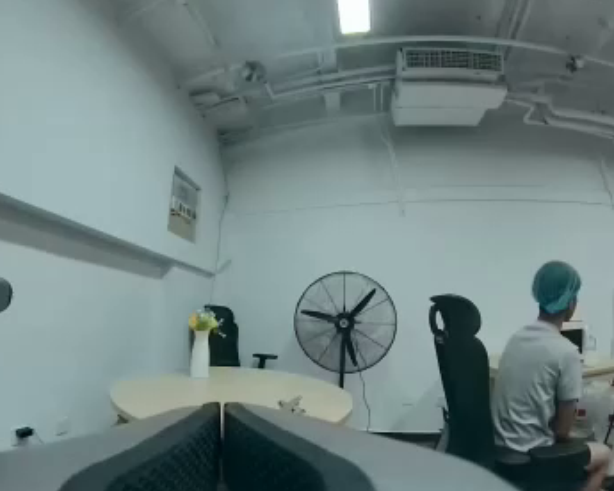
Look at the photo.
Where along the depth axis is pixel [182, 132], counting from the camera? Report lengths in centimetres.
Around 210.4 cm
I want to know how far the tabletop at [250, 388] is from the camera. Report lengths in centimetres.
Around 107.4 cm
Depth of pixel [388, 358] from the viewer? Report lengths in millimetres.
Around 2347 mm
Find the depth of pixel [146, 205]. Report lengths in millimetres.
Around 1578 mm
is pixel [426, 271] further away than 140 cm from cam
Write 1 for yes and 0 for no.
1
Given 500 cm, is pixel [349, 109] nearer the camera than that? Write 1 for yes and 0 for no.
1
